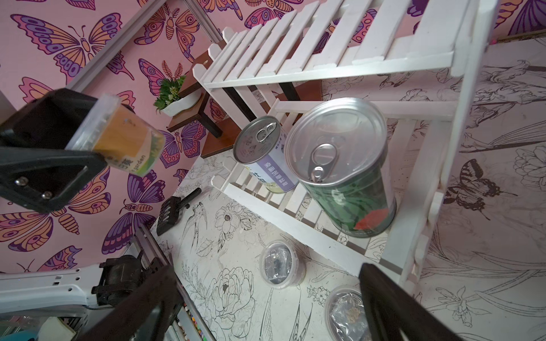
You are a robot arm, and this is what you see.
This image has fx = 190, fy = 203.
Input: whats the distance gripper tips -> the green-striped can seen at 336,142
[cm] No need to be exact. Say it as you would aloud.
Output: ten centimetres
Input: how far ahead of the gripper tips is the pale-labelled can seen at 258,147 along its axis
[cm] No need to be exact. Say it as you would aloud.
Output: seventeen centimetres
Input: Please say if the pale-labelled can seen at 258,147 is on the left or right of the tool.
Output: left
